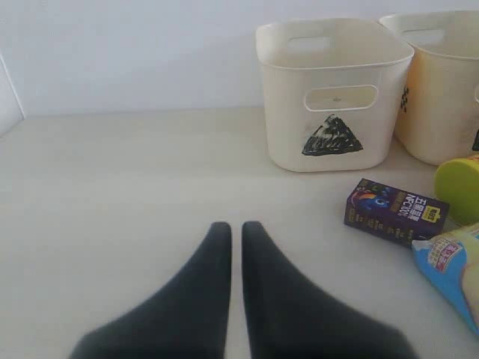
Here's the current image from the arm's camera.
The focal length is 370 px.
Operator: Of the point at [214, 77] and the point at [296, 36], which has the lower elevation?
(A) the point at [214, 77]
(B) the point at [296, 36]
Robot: (A) the point at [214, 77]
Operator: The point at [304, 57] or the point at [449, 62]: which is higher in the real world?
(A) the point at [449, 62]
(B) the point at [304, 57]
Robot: (A) the point at [449, 62]
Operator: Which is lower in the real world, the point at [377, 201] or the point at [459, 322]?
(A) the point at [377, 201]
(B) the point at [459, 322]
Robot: (B) the point at [459, 322]
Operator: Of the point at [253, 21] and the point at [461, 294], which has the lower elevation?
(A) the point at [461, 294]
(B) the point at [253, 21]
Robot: (A) the point at [461, 294]
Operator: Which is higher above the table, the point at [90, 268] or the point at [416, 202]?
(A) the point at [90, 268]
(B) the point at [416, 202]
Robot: (B) the point at [416, 202]
